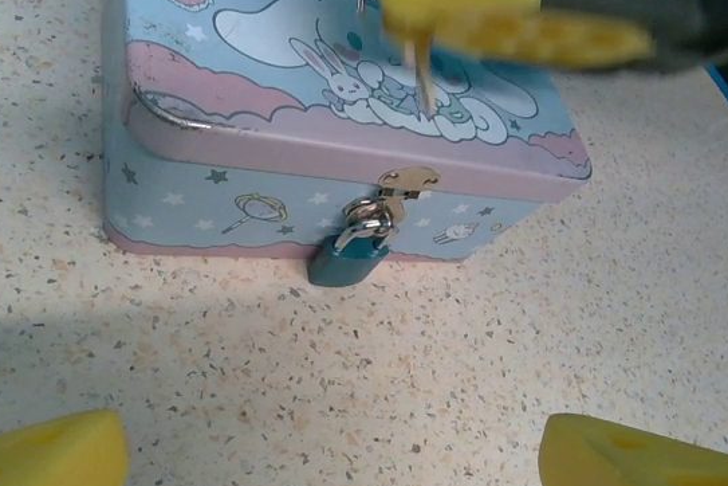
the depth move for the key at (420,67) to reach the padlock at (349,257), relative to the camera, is farther
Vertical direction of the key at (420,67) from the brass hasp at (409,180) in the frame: up
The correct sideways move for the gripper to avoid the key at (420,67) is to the left.
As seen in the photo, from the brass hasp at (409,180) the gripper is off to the left.
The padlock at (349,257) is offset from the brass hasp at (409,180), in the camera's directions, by 1.8 centimetres to the left, 2.5 centimetres down and 2.4 centimetres forward.
